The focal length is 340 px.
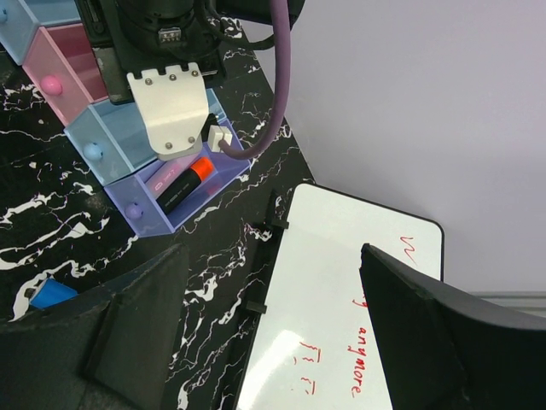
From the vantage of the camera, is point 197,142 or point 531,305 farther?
point 531,305

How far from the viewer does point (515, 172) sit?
0.514 meters

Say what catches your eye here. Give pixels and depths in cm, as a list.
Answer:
- pink-and-orange marker (165,177): 42.9 cm

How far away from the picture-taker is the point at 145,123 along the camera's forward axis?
265mm

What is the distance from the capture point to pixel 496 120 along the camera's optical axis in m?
0.492

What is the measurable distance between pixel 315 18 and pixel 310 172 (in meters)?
0.291

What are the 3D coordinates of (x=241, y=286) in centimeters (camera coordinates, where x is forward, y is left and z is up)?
(52.2, 5.5, -12.2)

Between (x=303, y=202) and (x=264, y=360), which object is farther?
(x=303, y=202)

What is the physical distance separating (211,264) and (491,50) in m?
0.491

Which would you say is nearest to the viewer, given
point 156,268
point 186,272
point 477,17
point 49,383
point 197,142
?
point 49,383

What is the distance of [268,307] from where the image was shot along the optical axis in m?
0.519

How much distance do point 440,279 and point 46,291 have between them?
577 mm

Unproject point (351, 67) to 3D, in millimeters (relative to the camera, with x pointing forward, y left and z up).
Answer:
(563, -127, 238)

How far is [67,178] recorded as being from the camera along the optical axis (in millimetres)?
363

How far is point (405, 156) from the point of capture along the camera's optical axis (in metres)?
0.596

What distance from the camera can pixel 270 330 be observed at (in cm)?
50.4

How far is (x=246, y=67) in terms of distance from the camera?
2.019 ft

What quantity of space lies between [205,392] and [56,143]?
35.8 centimetres
